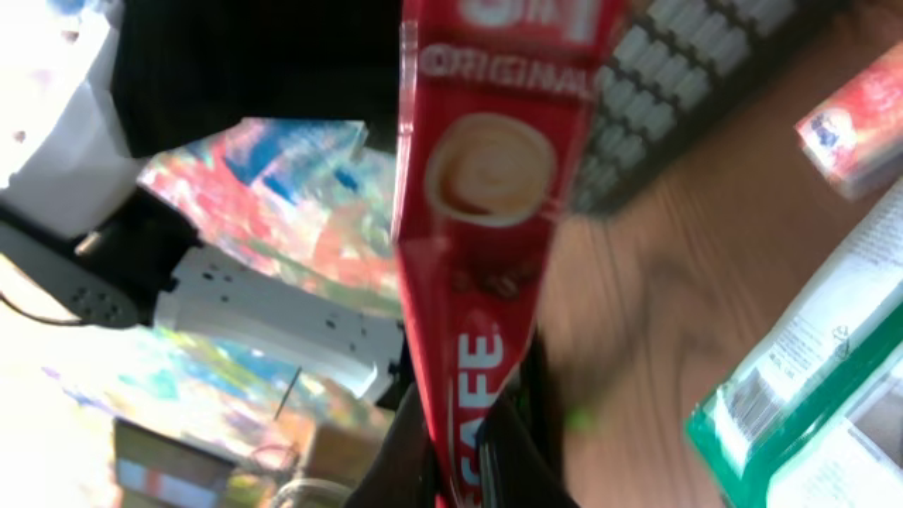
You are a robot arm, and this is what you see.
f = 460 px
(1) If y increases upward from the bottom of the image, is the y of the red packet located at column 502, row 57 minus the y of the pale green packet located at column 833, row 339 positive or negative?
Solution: Positive
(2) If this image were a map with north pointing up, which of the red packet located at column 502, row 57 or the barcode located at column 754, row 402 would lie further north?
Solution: The red packet
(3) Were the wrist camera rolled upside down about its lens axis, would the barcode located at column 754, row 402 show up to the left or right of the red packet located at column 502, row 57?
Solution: Left
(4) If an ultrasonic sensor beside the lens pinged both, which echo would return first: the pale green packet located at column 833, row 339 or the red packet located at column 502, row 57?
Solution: The red packet
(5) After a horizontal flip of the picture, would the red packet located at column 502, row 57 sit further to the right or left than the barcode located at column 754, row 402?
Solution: Right
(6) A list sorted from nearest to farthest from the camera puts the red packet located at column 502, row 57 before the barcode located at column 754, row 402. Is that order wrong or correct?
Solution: Correct
